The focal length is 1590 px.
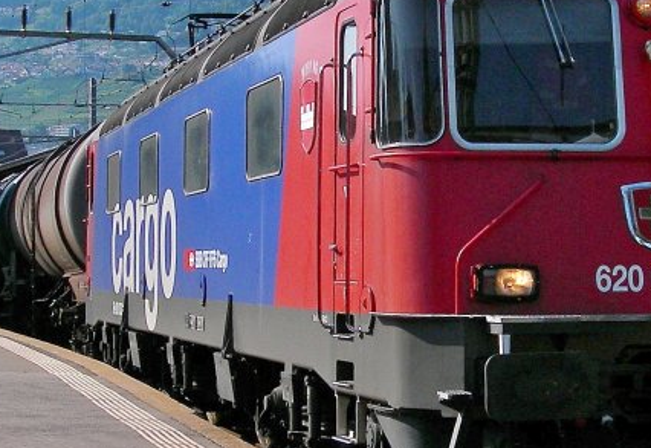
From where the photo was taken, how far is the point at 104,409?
1448cm

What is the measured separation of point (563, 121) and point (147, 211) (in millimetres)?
8214

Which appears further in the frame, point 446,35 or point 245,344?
point 245,344

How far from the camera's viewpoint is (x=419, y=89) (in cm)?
811

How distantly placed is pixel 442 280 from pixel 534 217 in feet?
1.84

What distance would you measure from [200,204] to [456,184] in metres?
5.27

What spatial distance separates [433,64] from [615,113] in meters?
0.97

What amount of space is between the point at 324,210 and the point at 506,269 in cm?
164

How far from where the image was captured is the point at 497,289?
26.0 ft

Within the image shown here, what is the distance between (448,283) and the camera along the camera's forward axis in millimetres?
7974

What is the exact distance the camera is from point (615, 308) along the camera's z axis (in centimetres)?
801

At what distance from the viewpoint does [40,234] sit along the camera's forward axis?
2542 cm

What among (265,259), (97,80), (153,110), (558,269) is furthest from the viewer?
(97,80)

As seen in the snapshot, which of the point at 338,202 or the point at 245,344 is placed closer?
the point at 338,202

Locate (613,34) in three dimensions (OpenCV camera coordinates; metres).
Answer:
(1.50, -0.99, 8.22)

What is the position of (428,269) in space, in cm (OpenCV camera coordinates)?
(52, 23, 801)

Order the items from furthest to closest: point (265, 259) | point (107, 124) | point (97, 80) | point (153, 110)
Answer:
1. point (97, 80)
2. point (107, 124)
3. point (153, 110)
4. point (265, 259)

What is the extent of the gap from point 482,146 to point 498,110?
22cm

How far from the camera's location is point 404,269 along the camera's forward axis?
26.5ft

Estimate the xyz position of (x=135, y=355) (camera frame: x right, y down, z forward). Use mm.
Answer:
(-2045, 1418, 17534)

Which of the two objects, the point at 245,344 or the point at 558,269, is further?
the point at 245,344

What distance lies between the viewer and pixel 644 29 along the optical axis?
825 centimetres

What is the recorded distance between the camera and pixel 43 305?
28822 millimetres
